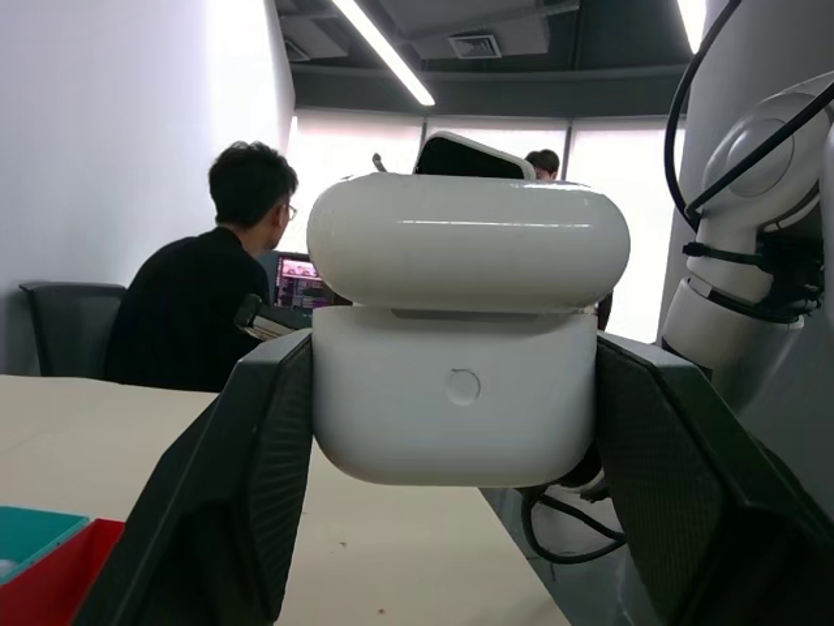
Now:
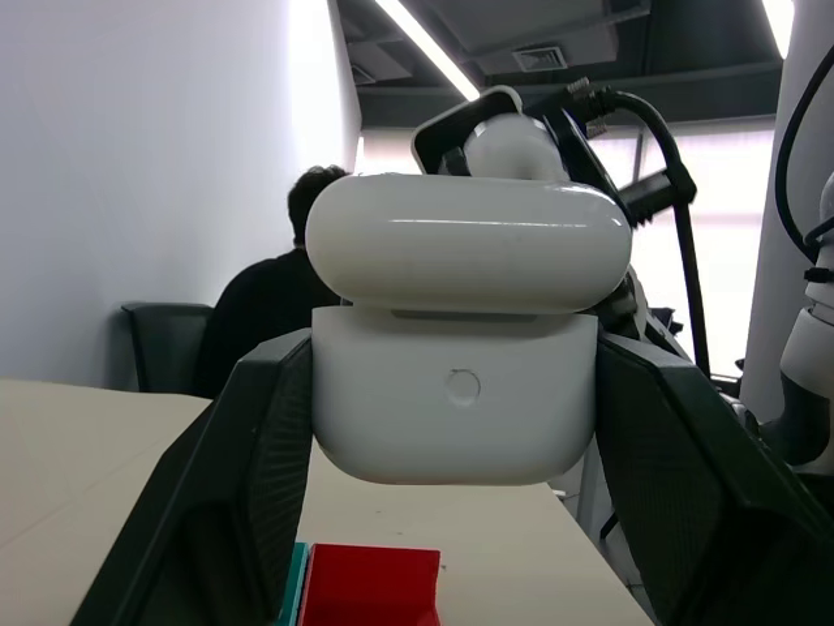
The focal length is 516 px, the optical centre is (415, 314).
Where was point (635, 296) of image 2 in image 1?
hidden
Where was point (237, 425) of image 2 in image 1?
on the gripper
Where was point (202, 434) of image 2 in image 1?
on the gripper
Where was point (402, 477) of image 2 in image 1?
on the gripper
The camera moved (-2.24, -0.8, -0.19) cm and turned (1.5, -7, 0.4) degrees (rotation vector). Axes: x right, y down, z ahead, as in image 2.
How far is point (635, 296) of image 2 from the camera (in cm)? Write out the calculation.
Same point in image 1: hidden, so can't triangulate
Depth ≈ 22.4 cm
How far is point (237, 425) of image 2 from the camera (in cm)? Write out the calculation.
Same point in image 1: it moves with the camera, so can't triangulate
Depth ≈ 6.5 cm
